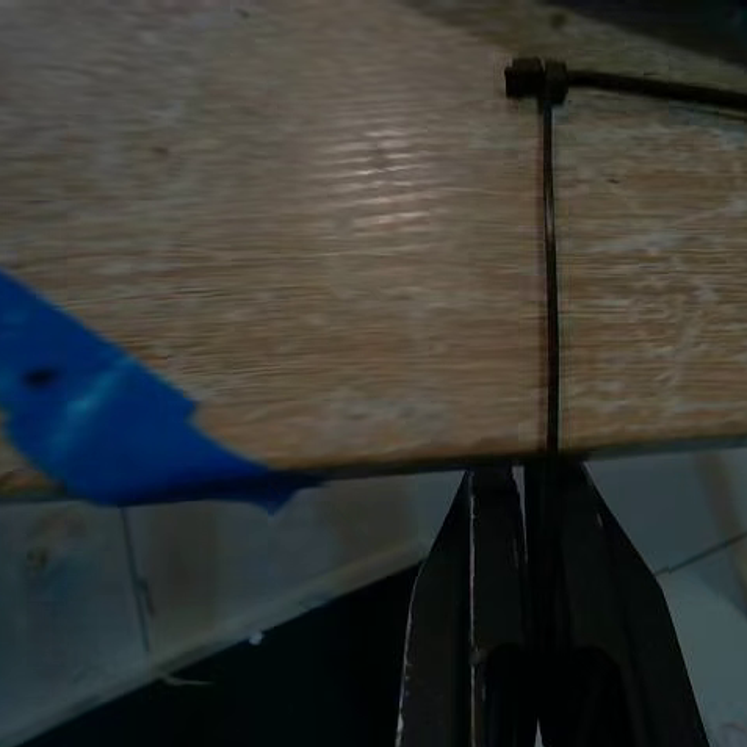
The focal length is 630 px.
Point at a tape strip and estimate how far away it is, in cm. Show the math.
Pixel: (94, 418)
Endpoints: (69, 490), (148, 370)
Size in pixels = √((148 - 69)² + (490 - 370)²) = 144 px
True size ≈ 2.1 cm
Depth = focal length × true size / size in pixels = 630 × 2.1 / 144 = 9.2 cm
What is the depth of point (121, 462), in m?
0.091
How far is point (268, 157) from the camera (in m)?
0.125
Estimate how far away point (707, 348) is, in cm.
10.2
